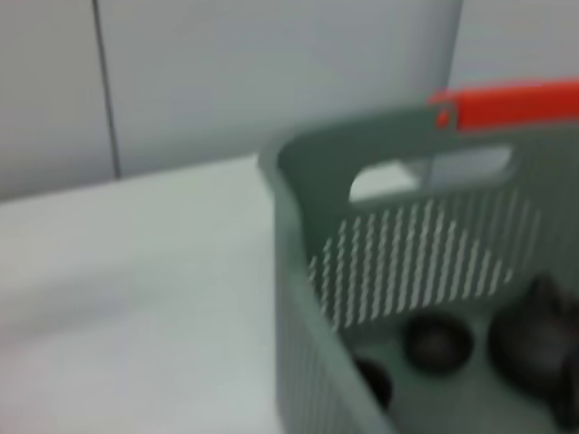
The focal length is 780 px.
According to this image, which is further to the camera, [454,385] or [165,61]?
[165,61]

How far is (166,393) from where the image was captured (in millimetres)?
501

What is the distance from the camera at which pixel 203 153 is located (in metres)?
0.773

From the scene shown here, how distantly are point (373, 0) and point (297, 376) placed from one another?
0.441 meters

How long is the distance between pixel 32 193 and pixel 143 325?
24.9 cm

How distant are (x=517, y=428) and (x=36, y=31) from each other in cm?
47.6

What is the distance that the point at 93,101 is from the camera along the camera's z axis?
0.700m

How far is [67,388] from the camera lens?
1.654ft

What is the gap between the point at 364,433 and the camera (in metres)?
0.315

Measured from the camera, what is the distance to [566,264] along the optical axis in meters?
0.560

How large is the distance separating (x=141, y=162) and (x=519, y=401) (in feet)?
1.370

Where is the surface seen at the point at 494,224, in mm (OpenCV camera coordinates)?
(140, 5, 531)

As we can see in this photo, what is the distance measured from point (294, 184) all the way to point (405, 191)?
84mm

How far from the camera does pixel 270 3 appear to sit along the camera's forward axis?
0.700 m

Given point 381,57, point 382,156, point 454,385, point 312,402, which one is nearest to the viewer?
point 312,402

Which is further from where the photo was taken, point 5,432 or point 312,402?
point 5,432

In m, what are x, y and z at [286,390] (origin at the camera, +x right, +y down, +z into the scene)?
(-0.001, 0.099, 0.440)

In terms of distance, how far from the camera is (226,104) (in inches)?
29.45

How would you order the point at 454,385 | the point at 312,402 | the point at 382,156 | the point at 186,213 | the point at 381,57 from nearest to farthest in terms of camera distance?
1. the point at 312,402
2. the point at 382,156
3. the point at 454,385
4. the point at 186,213
5. the point at 381,57

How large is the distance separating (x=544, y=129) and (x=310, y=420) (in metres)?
0.239

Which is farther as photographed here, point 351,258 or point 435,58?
point 435,58

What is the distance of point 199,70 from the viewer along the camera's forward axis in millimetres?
716

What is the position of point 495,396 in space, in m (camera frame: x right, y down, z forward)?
(0.138, 0.120, 0.519)
